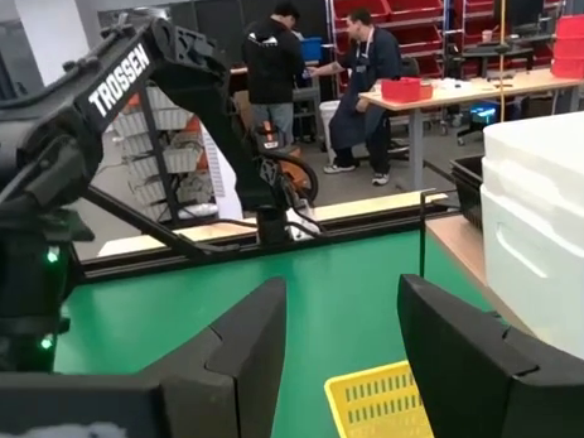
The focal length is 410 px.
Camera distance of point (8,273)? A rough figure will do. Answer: 0.24 metres, roughly.
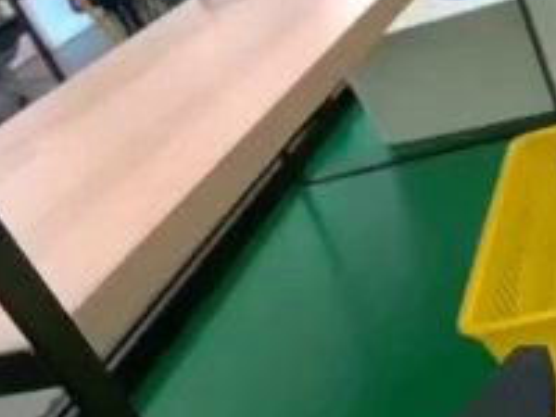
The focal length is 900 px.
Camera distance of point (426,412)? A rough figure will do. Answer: 0.38 metres, roughly.
